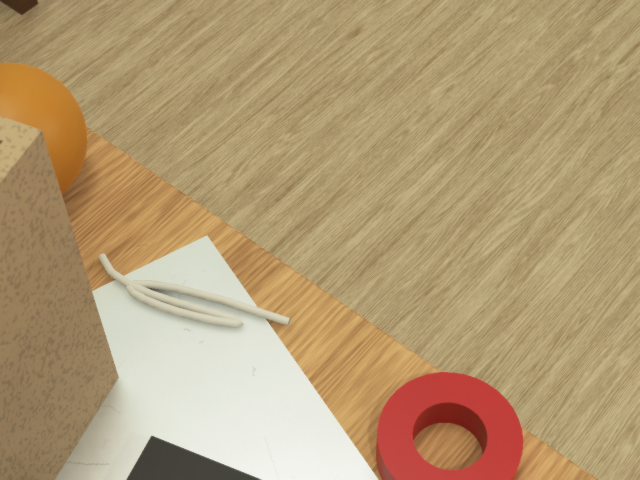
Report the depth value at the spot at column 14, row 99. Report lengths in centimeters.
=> 53.2
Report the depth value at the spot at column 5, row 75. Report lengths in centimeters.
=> 54.1
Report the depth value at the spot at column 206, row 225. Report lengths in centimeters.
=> 57.3
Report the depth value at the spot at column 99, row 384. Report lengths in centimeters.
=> 50.1
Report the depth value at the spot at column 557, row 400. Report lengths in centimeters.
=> 148.9
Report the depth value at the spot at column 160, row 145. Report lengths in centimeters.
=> 176.5
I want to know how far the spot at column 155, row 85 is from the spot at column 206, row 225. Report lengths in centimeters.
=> 131.2
